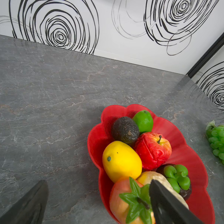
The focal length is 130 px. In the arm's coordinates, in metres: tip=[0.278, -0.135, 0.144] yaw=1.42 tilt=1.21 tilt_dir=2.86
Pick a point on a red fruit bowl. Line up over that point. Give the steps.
Red fruit bowl: at (193, 155)
Going straight down, the gripper lands at: (68, 210)
Offset right in the picture: about 0.257 m
Offset up in the picture: about 0.095 m
Picture right, in the arm's axes = (cos(yaw), sin(yaw)) = (cos(1.42), sin(1.42)) = (0.150, 0.989)
Picture up, in the arm's axes = (-sin(yaw), cos(yaw)) = (-0.989, 0.150)
Move = offset right * picture right + offset up * picture up = 0.257 * (0.150, 0.989) + 0.095 * (-0.989, 0.150) = (-0.055, 0.268) m
Target = tip + move = (0.278, -0.135) + (-0.055, 0.268) = (0.223, 0.133) m
Length of the move = sqrt((-0.055)^2 + 0.268^2) = 0.274 m
Lined up before the move (within 0.02 m)? 0.274 >= 0.02, so no
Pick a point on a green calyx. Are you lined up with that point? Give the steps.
Green calyx: at (123, 198)
Going straight down, the gripper lands at: (68, 210)
Offset right in the picture: about 0.047 m
Offset up in the picture: about 0.003 m
Picture right, in the arm's axes = (cos(yaw), sin(yaw)) = (cos(1.42), sin(1.42)) = (0.150, 0.989)
Picture up, in the arm's axes = (-sin(yaw), cos(yaw)) = (-0.989, 0.150)
Move = offset right * picture right + offset up * picture up = 0.047 * (0.150, 0.989) + 0.003 * (-0.989, 0.150) = (0.004, 0.047) m
Target = tip + move = (0.278, -0.135) + (0.004, 0.047) = (0.282, -0.088) m
Length of the move = sqrt(0.004^2 + 0.047^2) = 0.047 m
Lined up (within 0.02 m)? 0.047 >= 0.02, so no
